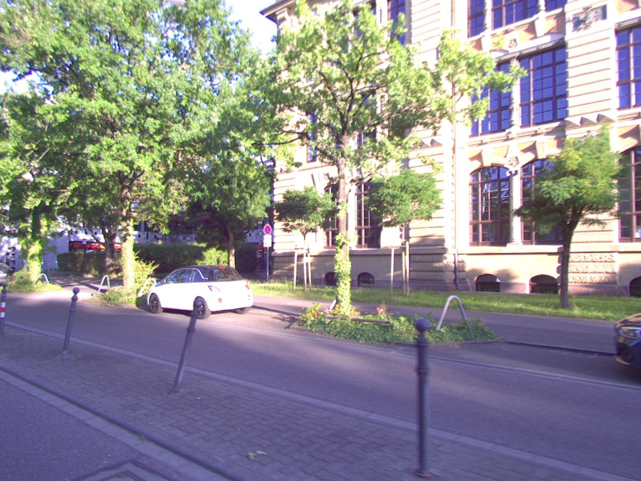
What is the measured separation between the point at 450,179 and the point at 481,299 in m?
7.05

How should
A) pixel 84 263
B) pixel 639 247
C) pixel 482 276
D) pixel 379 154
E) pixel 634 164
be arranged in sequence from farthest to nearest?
1. pixel 84 263
2. pixel 482 276
3. pixel 639 247
4. pixel 634 164
5. pixel 379 154

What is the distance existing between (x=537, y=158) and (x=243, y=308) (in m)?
14.0

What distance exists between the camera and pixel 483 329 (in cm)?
932

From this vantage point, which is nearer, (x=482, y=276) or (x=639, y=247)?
(x=639, y=247)

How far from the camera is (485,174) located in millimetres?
21289

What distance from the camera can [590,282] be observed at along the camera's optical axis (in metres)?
17.6

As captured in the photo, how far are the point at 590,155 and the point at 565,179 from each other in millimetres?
1033

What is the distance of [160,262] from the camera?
31.3 meters

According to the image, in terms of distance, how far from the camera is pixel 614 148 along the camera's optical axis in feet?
42.4

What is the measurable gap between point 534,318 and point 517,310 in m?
1.16

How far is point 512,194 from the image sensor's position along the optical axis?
2308 cm

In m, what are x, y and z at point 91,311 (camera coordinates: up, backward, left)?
(-2.27, -14.26, 7.49)

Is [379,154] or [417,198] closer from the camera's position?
[379,154]

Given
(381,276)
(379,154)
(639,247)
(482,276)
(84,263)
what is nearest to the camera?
(379,154)

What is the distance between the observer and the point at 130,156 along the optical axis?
1219cm

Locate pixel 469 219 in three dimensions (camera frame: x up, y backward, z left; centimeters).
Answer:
(92, -2110, -689)

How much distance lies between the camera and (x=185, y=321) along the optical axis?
12.0m

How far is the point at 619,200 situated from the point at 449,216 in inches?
352

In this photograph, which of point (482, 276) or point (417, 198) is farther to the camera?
point (482, 276)

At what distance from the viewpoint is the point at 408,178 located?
16.7 metres

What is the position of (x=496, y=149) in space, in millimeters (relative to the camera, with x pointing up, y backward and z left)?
(3920, -20282, -7773)

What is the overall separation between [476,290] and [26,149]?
60.4 feet
